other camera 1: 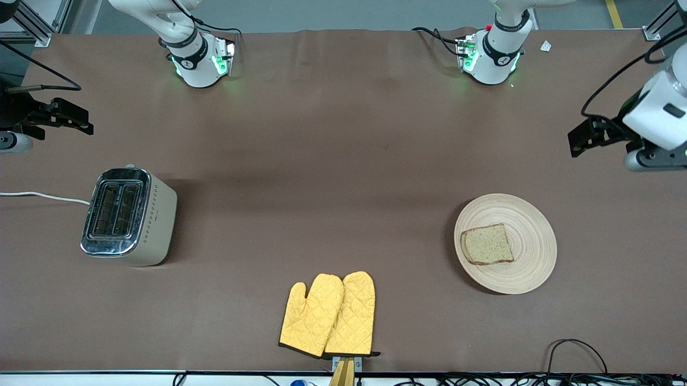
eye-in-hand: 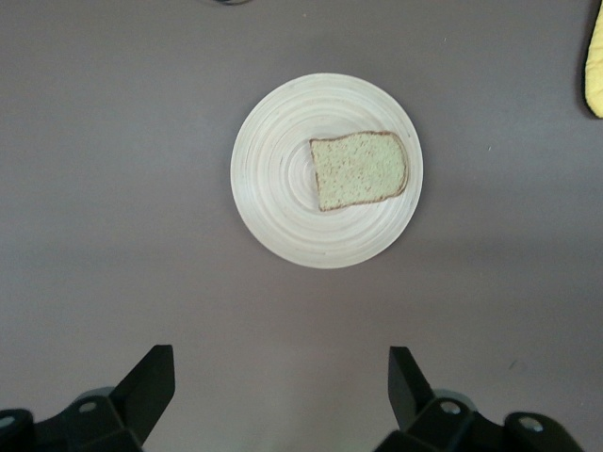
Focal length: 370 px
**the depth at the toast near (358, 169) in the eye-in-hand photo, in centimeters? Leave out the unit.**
56.8

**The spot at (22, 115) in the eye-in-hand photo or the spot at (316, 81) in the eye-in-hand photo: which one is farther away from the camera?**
spot at (22, 115) in the eye-in-hand photo

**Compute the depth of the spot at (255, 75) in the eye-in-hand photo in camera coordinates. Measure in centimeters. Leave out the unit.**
59.3

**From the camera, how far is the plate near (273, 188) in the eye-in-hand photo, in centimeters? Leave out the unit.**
60.5

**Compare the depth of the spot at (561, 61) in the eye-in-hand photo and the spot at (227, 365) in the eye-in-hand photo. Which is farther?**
spot at (227, 365) in the eye-in-hand photo

